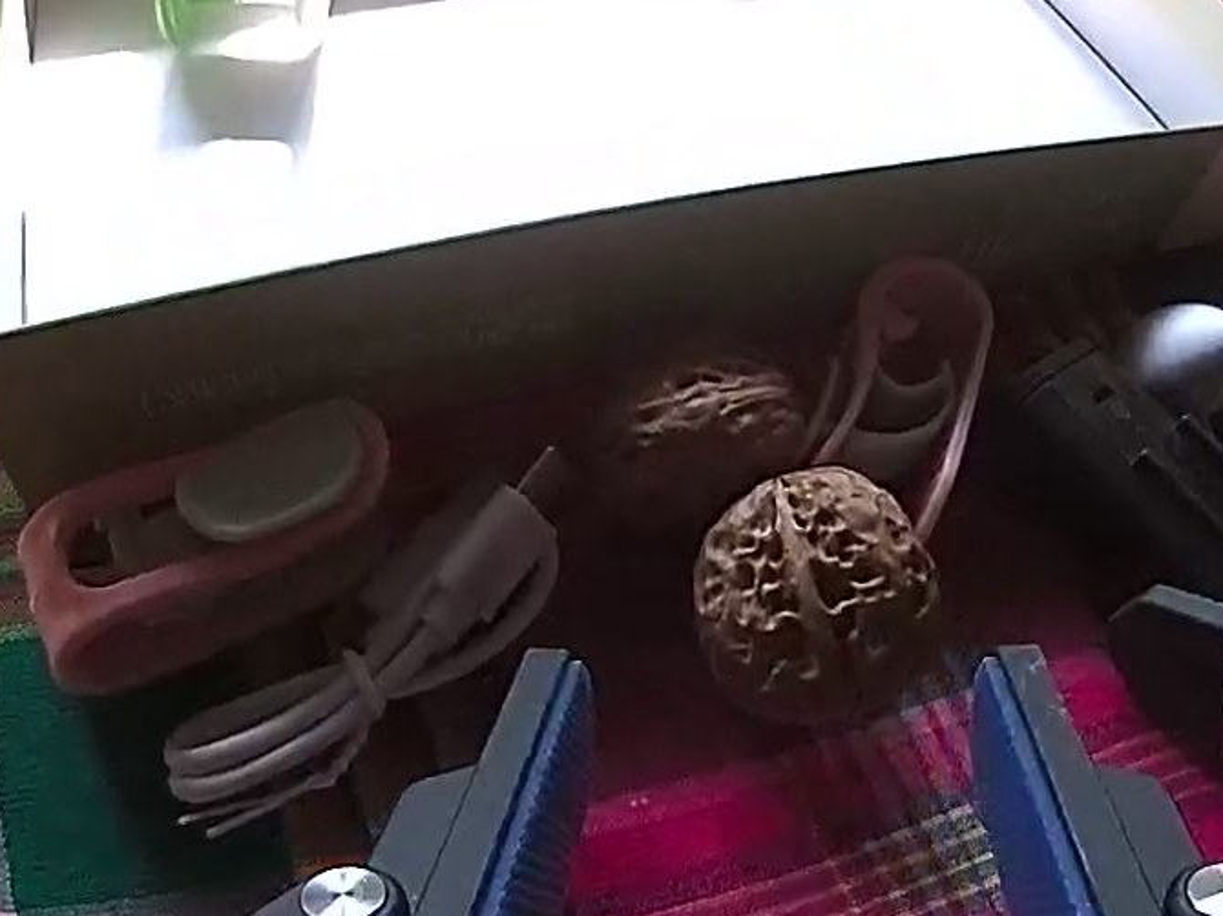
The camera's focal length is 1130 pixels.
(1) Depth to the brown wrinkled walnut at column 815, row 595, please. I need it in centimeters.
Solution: 12.5 cm
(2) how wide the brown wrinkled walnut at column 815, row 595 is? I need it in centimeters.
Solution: 2.9 cm
